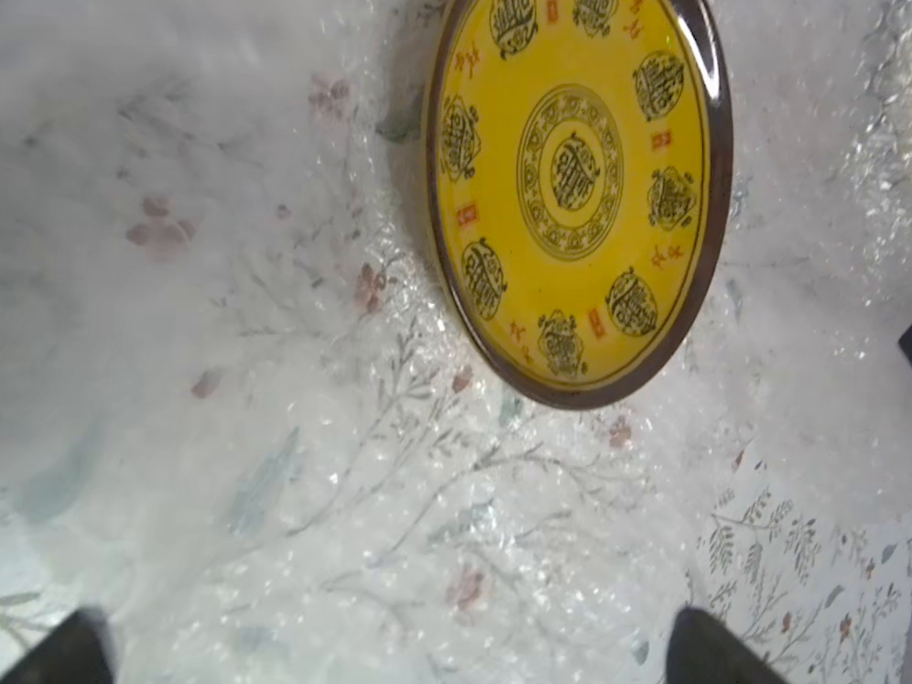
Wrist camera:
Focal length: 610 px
With the yellow plate located at (578, 146) as reference, choose right or left: where is the bubble wrap located at (321, 508) in the image?
1: right 2: left
Answer: 2: left
Relative to the bubble wrap located at (321, 508), is the yellow plate located at (578, 146) up or down in the image?
1: up 2: down
Answer: 1: up
Would going 0.042 meters forward leave the gripper's fingertips short of the bubble wrap located at (321, 508)?
1: No 2: Yes
Answer: 2: Yes
